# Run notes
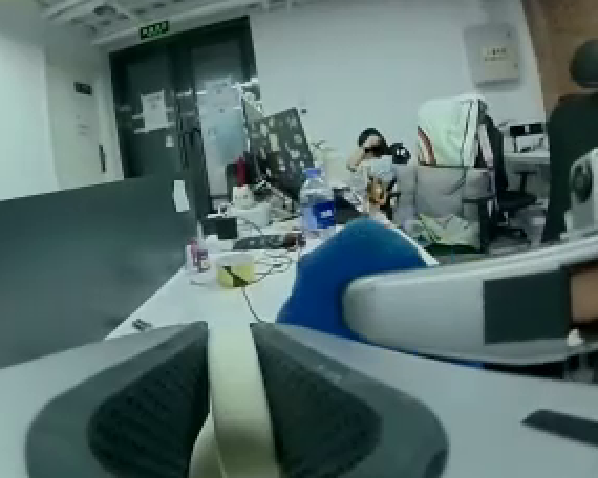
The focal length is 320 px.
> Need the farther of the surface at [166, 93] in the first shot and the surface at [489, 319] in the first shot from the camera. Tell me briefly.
It's the surface at [166, 93] in the first shot.
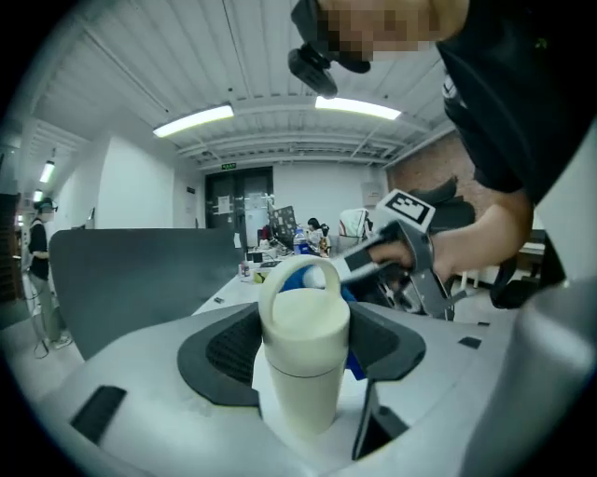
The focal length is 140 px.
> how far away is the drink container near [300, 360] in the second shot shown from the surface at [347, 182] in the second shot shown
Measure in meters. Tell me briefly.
3.86 m or so.
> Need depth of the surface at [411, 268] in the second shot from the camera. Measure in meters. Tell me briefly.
0.13 m, roughly.
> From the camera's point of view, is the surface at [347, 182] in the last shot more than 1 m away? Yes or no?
yes
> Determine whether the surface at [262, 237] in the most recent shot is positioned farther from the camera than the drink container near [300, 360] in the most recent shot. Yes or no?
yes
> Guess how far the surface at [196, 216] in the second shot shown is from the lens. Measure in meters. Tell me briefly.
2.97 m.
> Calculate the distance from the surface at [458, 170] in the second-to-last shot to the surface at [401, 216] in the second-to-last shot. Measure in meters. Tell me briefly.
Roughly 0.44 m in a straight line.
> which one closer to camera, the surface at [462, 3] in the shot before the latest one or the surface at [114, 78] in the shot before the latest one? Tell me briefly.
Looks like the surface at [462, 3] in the shot before the latest one.
